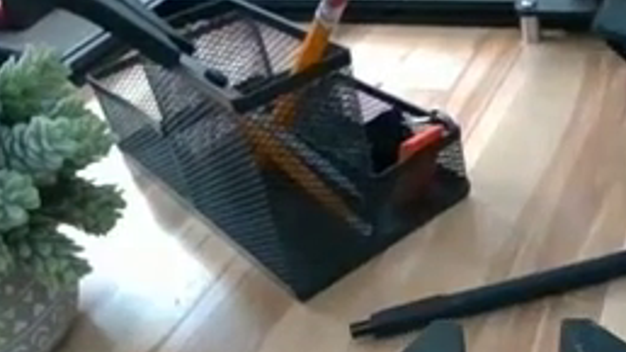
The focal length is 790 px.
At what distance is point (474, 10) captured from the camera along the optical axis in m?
0.543

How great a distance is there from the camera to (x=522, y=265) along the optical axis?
336 millimetres

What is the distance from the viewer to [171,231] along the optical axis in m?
0.425

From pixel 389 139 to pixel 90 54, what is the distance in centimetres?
30.7

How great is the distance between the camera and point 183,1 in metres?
0.663

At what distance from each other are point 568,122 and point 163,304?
232 mm

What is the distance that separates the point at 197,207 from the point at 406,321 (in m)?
0.151

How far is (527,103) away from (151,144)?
0.692ft

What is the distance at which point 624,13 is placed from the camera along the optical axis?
315mm

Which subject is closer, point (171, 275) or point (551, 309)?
point (551, 309)

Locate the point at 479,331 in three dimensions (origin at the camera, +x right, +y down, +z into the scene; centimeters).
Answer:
(6.7, 6.3, 31.1)

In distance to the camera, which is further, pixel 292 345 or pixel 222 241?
pixel 222 241

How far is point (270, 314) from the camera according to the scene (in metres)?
0.352

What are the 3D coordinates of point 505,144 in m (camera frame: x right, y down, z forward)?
(0.105, -0.017, 0.419)

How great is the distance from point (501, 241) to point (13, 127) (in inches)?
7.99

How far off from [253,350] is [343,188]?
3.14 inches

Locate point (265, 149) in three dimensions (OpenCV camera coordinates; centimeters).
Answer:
(-1.8, -1.0, 32.9)

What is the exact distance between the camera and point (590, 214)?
35.3cm

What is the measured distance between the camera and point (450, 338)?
93 mm

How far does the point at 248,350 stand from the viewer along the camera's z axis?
0.336 metres
